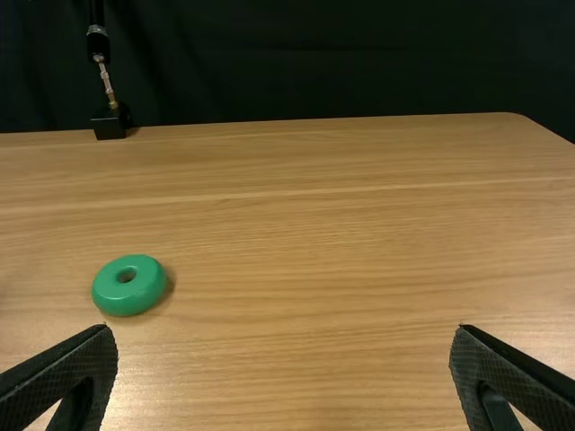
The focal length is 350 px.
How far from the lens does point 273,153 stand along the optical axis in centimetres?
50.2

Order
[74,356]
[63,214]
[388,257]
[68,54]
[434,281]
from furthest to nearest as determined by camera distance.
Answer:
[68,54] > [63,214] > [388,257] > [434,281] > [74,356]

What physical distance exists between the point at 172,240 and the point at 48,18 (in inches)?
21.12

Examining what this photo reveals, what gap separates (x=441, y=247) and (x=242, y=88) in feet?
1.607

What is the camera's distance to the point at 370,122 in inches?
23.18

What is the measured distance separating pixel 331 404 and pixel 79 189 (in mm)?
388

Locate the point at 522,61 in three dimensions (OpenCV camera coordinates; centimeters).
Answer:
(44.7, -29.0, 64.0)

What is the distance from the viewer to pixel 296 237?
1.156 ft

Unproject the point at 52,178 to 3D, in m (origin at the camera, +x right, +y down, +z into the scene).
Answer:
(-0.306, -0.052, 0.461)

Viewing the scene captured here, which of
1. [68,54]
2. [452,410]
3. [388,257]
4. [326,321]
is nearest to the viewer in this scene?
[452,410]

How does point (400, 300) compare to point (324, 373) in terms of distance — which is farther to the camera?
point (400, 300)

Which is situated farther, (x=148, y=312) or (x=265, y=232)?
(x=265, y=232)

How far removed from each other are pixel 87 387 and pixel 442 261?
12.12 inches

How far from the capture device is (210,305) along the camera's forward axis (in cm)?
28.6

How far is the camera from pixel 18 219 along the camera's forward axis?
0.387 m

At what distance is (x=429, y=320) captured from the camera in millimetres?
270

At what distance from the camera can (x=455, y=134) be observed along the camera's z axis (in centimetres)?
54.5

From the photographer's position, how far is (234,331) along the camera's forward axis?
26.5 cm

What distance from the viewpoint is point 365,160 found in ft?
1.578

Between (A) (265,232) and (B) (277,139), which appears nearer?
(A) (265,232)

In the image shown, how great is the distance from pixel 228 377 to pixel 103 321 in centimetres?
11.4

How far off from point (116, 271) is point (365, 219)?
246 mm

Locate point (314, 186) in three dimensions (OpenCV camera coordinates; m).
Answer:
(0.040, -0.038, 0.431)
